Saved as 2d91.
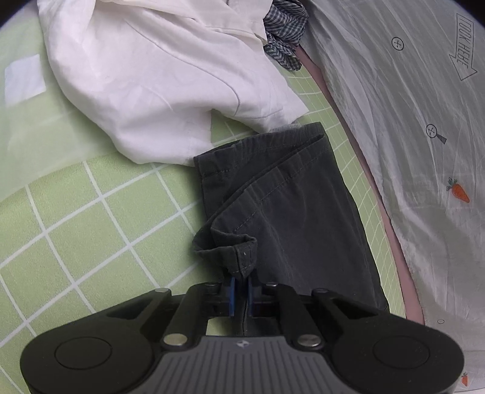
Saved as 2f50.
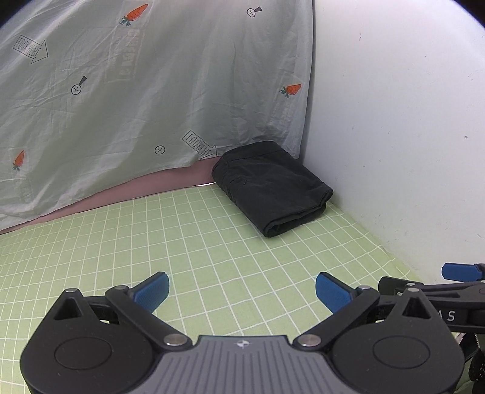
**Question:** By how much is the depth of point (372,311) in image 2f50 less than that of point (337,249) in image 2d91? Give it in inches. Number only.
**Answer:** 7.2

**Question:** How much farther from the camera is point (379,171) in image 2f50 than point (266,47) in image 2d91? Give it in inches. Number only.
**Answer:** 4.3

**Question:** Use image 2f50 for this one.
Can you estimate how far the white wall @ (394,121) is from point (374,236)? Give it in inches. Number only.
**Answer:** 10.1

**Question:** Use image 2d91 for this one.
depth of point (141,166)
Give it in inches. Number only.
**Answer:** 6.0

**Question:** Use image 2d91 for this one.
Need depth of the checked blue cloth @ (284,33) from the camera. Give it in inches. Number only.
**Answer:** 12.5

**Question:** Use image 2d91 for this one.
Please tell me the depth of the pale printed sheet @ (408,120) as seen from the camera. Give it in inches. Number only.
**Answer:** 13.3

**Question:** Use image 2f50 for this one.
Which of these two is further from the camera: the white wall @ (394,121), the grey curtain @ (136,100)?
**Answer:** grey curtain

